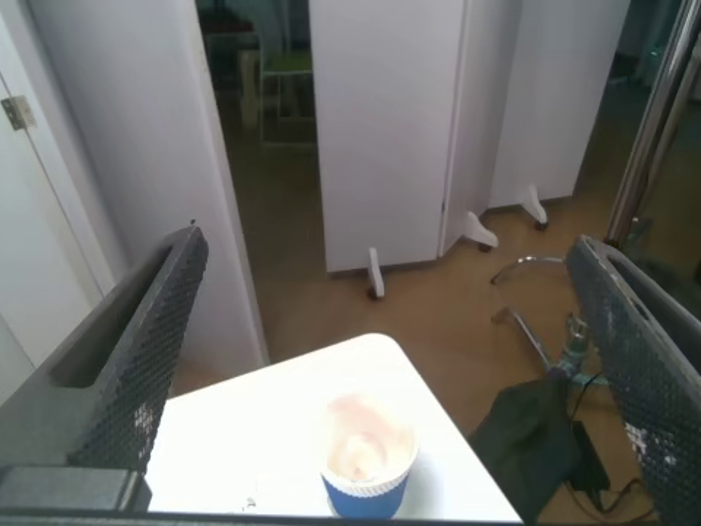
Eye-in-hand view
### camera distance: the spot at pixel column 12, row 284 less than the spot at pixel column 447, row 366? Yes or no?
Yes

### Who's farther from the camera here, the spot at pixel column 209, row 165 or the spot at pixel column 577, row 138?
The spot at pixel column 577, row 138 is more distant.

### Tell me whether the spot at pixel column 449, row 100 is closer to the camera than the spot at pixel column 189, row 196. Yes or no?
No

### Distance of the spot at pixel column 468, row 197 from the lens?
Approximately 5.5 ft.

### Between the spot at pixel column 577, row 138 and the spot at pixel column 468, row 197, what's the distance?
Just about 1.7 ft.

